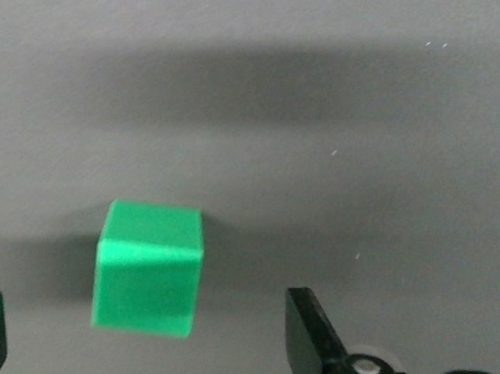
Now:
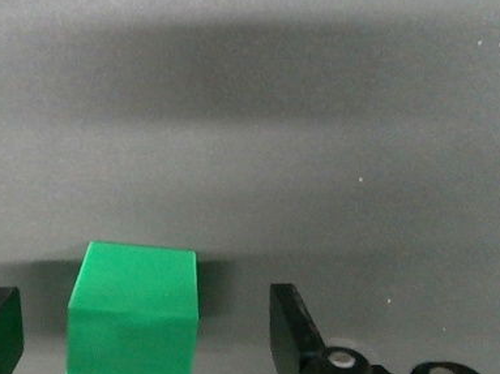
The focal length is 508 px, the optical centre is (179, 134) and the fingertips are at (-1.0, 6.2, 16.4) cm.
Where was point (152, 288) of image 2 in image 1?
[165, 235]
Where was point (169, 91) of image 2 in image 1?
[179, 102]
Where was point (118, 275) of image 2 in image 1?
[137, 225]
